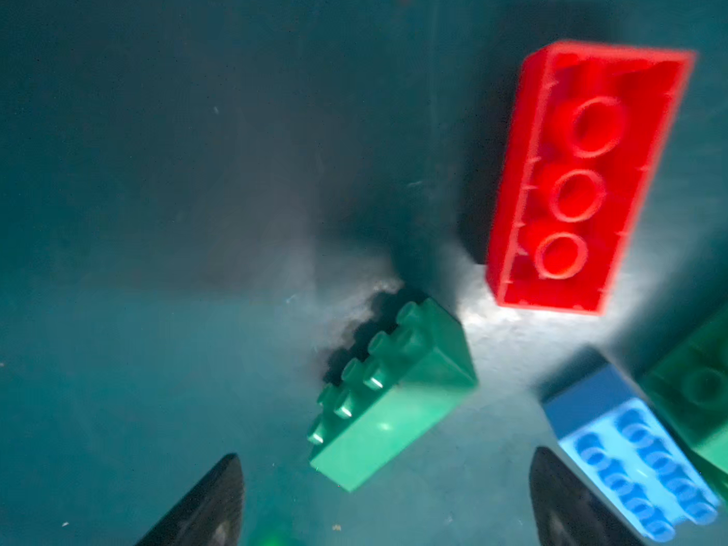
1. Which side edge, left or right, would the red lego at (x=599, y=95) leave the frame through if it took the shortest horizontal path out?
right
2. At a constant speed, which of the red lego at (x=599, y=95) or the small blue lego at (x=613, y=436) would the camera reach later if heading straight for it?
the small blue lego
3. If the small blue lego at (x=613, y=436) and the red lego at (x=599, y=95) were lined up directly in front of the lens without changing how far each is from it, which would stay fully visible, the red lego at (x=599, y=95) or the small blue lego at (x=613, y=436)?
the red lego
